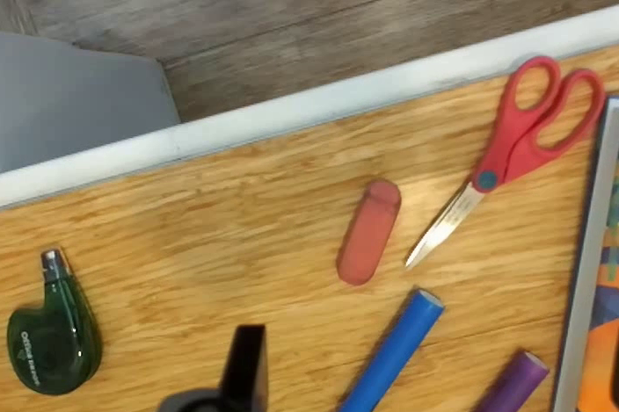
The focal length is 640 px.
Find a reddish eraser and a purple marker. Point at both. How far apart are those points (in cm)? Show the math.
Reddish eraser: pixel (379, 206), depth ≈ 35.1 cm
Purple marker: pixel (523, 373), depth ≈ 36.1 cm
Gap across the image ≈ 12.3 cm
Depth gap = 36.1 - 35.1 = 1.0 cm
Straight-line distance = sqrt(gap across the image^2 + depth gap^2) = sqrt(12.3^2 + 1.0^2) = 12.3 cm
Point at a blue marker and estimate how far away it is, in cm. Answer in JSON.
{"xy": [426, 307], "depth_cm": 35.7}
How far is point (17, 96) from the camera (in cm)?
55.9
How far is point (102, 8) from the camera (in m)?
1.04
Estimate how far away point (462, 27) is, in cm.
104.2
